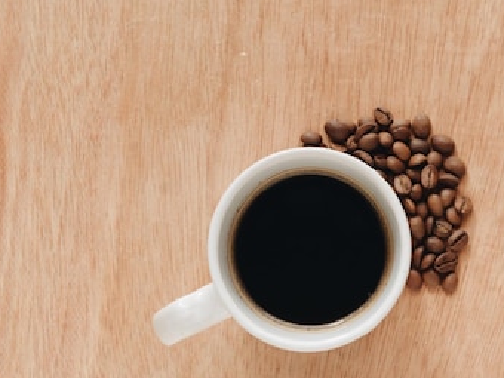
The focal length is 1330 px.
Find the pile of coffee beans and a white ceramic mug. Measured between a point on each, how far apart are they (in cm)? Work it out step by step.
Pile of coffee beans: pixel (412, 184), depth ≈ 55.9 cm
White ceramic mug: pixel (230, 286), depth ≈ 50.9 cm
Gap in the image plane ≈ 8.4 cm
Depth gap = 55.9 − 50.9 = 5.0 cm
Total distance = √(gap in the image plane² + depth gap²) = √(8.4² + 5.0²) = 9.8 cm
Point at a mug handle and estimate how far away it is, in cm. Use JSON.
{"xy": [189, 315], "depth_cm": 50.7}
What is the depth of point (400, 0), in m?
0.566
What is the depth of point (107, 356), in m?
0.564
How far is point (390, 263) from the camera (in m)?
0.520
